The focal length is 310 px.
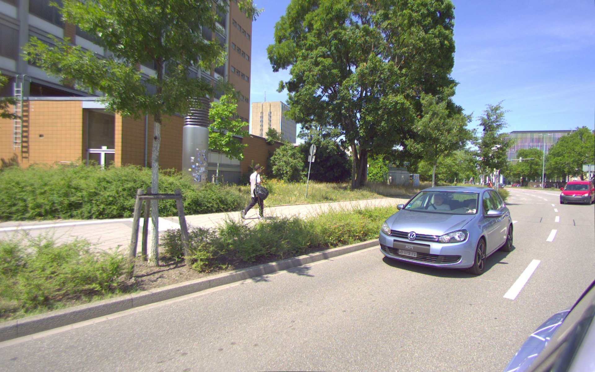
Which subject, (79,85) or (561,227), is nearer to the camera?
(79,85)

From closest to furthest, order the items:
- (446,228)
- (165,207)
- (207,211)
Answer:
(446,228) → (165,207) → (207,211)

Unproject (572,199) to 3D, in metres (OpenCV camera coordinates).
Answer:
(21.20, 1.27, 23.34)

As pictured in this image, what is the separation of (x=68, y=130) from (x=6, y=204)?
10.3 metres

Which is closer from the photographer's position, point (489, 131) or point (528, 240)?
point (528, 240)

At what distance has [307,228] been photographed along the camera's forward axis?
263 inches

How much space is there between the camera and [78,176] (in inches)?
378

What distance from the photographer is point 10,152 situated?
17668mm

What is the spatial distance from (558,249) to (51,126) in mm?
22341

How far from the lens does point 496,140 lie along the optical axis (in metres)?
21.2

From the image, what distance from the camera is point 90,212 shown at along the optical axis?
346 inches

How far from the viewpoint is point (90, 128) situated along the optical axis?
17253 millimetres

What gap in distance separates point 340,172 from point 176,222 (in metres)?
28.1

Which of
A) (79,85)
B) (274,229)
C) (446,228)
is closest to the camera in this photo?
(79,85)

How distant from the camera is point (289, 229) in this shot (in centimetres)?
680

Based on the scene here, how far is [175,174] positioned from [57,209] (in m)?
3.56

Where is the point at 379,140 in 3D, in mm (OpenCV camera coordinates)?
(6126, -2910, 21992)

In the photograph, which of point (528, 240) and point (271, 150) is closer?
point (528, 240)

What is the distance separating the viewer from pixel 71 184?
914 centimetres

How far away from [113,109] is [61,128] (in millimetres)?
16493

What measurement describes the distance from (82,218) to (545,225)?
49.7 feet

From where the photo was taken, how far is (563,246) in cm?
752

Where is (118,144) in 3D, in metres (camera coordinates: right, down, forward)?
(-9.15, -1.92, 16.12)
